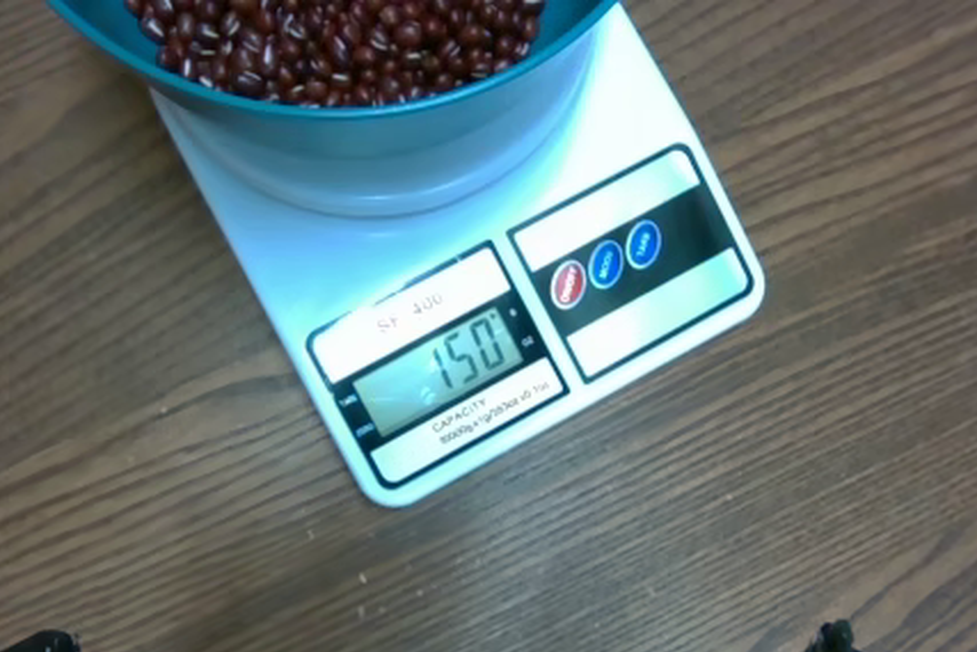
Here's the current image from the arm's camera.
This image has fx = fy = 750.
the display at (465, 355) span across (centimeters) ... 2.0
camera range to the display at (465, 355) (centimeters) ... 23.8
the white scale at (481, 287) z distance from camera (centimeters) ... 23.7
